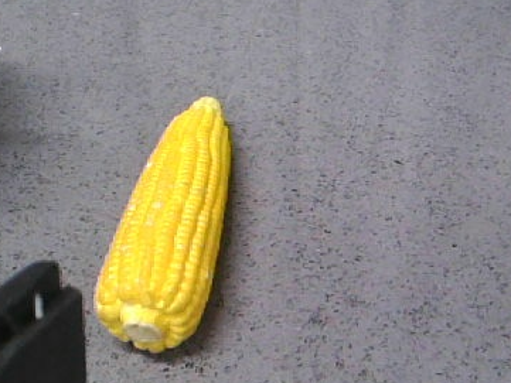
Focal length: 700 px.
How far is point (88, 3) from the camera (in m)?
0.609
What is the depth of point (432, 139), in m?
0.462
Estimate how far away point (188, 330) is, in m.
0.314
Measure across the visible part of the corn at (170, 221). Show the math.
True size ≈ 4.8 cm
Edge pixels: (128, 206), (220, 239)
Size in the image = √((220 - 128)² + (239 - 206)²) = 98 px
